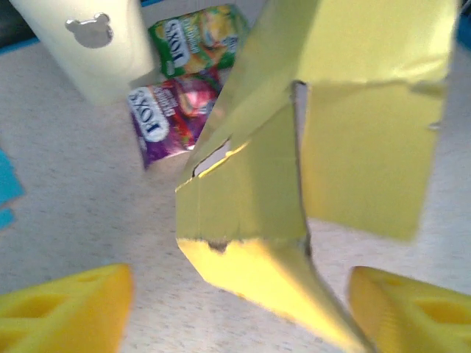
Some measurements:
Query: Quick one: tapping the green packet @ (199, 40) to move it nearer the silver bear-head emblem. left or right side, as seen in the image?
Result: Right.
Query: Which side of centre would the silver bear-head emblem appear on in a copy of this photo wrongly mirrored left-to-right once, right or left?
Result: Right.
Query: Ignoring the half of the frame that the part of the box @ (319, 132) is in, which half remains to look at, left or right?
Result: Left.
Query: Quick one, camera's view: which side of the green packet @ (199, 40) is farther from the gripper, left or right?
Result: Left.
